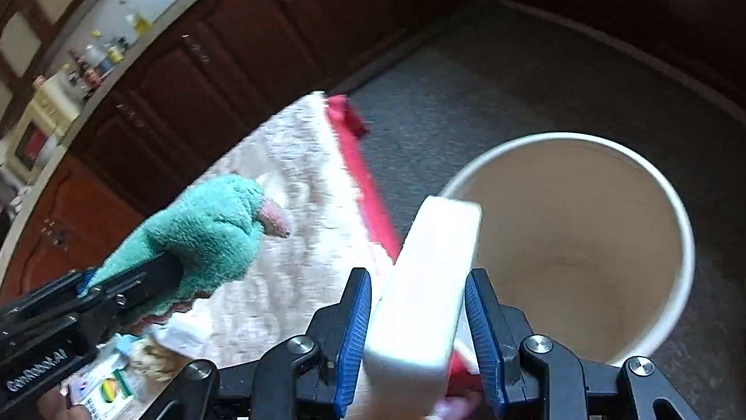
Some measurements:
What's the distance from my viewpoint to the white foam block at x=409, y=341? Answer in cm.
Maybe 10.0 centimetres.
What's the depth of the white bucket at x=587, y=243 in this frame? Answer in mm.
About 441 millimetres from the camera.
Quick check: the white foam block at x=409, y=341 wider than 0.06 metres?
No
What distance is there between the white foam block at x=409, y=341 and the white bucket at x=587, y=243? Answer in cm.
About 42.4 centimetres.
